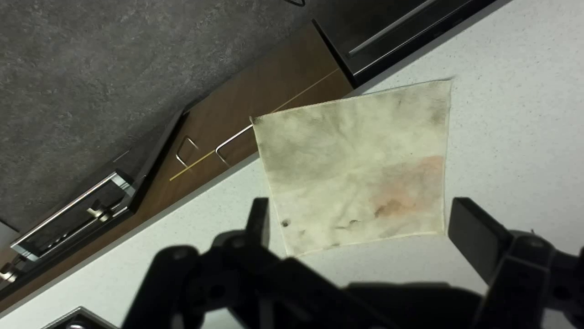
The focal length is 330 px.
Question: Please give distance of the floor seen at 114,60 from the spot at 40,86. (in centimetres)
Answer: 32.9 centimetres.

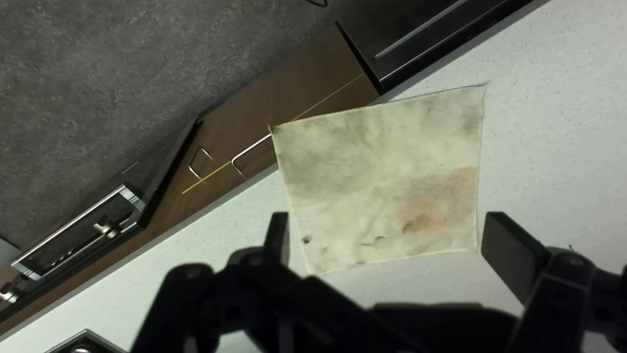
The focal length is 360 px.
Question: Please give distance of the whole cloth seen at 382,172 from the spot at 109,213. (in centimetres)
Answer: 73.1 centimetres.

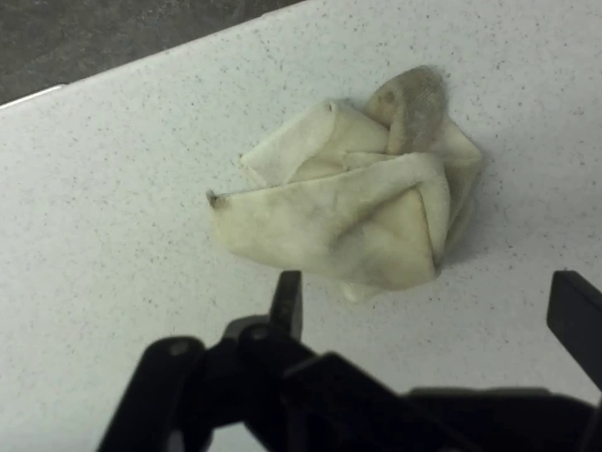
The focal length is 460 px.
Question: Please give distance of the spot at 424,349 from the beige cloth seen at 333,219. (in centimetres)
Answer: 13.6 centimetres.

